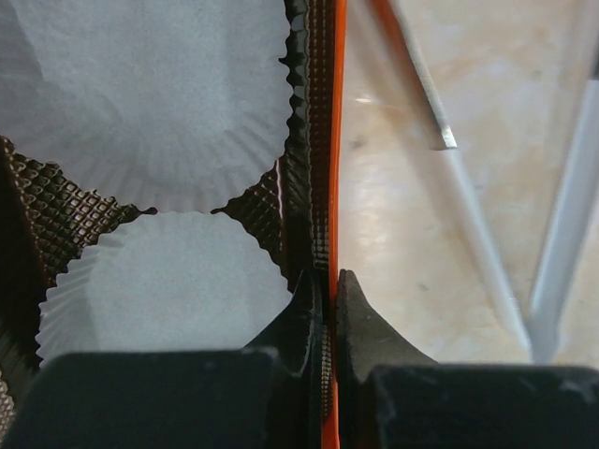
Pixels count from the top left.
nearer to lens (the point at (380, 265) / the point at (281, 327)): The point at (281, 327).
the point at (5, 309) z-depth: 0.15 m.
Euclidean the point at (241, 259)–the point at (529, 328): 0.18 m.
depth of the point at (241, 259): 0.17 m.
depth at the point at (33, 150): 0.15 m.
